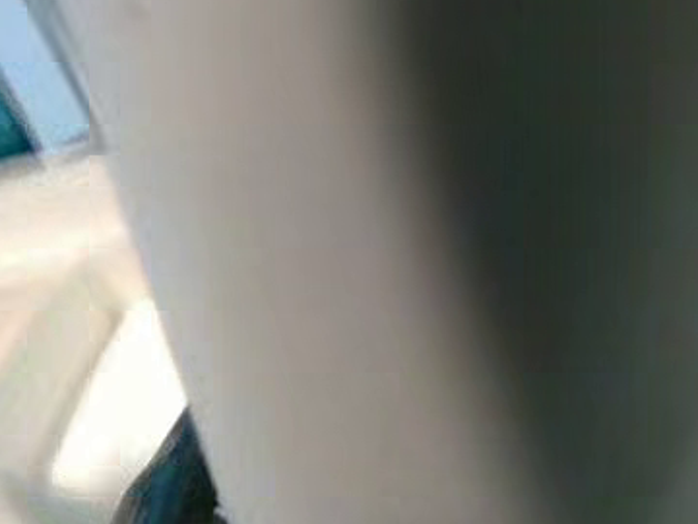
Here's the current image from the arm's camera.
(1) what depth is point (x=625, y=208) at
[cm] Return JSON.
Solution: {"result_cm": 4.6}
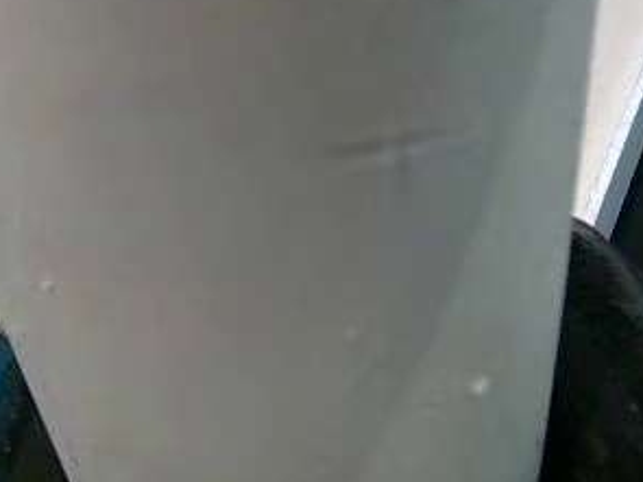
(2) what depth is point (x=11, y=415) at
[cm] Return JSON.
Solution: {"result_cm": 6.1}
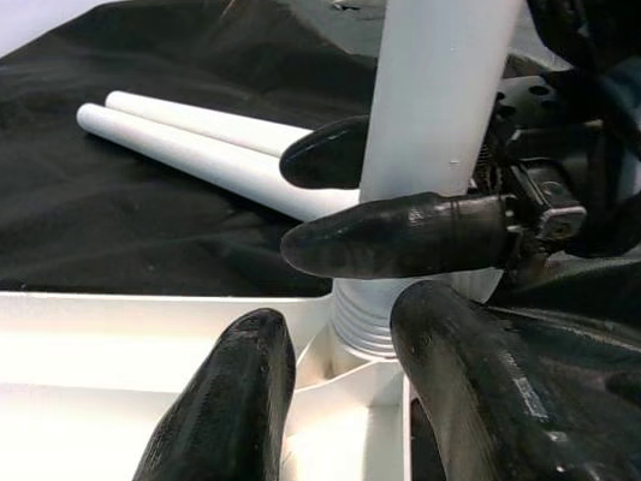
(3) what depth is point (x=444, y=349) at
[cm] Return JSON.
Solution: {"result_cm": 7.8}
